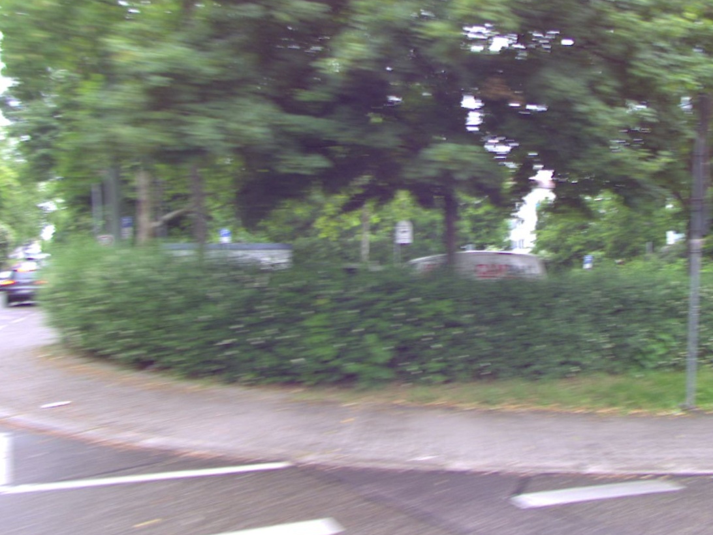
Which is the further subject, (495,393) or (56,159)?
(56,159)

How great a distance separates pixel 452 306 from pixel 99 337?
5.30 metres

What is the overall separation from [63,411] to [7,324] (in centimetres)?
1286

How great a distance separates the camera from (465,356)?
8.42m

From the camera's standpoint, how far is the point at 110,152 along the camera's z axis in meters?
6.87

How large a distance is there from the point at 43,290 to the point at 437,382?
7259mm

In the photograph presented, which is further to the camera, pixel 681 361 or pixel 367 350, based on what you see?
pixel 681 361

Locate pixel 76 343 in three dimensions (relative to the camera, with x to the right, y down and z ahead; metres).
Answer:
(-4.33, 1.14, 10.25)

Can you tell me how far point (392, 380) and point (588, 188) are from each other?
5.09 m

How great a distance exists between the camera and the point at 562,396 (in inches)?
310

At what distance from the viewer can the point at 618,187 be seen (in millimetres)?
9508

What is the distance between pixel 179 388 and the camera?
320 inches

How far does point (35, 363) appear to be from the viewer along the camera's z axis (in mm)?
10172

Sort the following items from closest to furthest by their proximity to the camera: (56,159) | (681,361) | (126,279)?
(126,279) < (681,361) < (56,159)

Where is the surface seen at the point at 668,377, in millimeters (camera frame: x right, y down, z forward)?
(4382, 1475, 8832)

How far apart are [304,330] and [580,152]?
379cm

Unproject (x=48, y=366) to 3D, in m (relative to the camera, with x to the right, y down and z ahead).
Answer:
(-4.55, 1.42, 9.78)

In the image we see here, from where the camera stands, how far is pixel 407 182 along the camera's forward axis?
27.8ft

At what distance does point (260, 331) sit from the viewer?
8054 millimetres

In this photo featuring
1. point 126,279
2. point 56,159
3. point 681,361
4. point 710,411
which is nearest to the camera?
point 710,411

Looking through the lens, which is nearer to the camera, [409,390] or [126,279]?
[409,390]

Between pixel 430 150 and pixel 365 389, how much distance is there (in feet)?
9.99

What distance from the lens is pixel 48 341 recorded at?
1352cm
